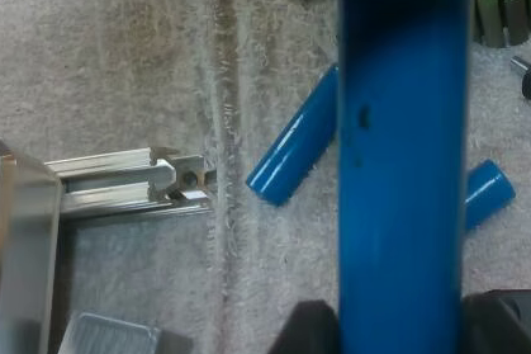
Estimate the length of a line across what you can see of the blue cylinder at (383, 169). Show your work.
Physical size ≈ 1.4 cm
Opposite edges: (340, 168), (462, 172)
Size in pixels = √((462 − 340)² + (172 − 168)²) = 122 px
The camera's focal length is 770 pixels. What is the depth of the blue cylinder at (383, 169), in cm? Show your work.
Depth = focal length × physical size ÷ size in pixels = 770 × 1.4 ÷ 122 = 8.8 cm
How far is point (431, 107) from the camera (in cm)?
8.4
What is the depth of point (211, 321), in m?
0.316
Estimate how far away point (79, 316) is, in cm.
30.0
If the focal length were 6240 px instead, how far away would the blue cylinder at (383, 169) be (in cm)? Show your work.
Depth = focal length × physical size ÷ size in pixels = 6240 × 1.4 ÷ 122 = 71.6 cm
